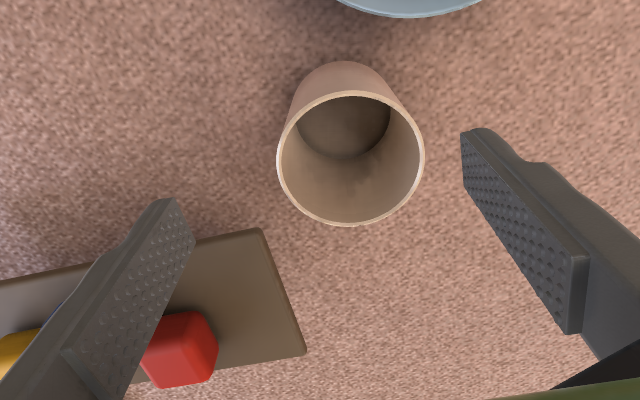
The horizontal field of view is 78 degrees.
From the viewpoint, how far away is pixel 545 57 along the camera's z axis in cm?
26.1

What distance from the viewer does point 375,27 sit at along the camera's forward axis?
25.3 centimetres

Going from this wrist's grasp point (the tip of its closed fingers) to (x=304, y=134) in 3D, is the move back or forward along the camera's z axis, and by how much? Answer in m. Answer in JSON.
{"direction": "forward", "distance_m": 0.136}

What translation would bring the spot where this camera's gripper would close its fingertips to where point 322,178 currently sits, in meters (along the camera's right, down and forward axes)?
(0.002, -0.011, 0.112)

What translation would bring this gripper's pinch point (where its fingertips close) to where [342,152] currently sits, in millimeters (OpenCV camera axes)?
(17, -32, 143)

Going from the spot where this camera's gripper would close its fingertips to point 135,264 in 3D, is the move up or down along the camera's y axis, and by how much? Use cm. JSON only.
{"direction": "down", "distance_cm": 2.2}

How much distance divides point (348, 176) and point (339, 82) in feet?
0.26

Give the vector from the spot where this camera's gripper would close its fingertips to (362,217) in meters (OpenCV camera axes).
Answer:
(0.025, 0.013, 0.076)

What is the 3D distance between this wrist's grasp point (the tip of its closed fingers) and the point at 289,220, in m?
0.18

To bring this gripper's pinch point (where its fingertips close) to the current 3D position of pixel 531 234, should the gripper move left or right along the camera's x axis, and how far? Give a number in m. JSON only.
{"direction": "right", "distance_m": 0.049}

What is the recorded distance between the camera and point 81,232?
1.088 ft

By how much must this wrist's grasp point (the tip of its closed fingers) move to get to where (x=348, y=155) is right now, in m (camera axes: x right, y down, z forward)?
(0.022, -0.030, 0.144)

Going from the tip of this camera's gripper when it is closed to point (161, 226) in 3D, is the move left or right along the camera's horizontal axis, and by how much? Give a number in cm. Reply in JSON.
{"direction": "left", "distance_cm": 5.3}

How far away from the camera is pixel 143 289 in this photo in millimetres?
117

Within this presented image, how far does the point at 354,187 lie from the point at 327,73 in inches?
2.84

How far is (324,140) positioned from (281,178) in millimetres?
89

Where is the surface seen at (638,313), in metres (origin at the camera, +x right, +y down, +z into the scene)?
(0.051, 0.018, 0.063)

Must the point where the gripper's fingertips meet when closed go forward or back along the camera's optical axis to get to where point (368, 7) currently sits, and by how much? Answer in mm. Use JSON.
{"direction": "forward", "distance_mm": 56}

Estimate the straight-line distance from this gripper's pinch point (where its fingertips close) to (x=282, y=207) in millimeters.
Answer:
176

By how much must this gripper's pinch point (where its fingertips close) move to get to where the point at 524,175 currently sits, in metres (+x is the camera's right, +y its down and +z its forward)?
(0.053, -0.003, -0.046)
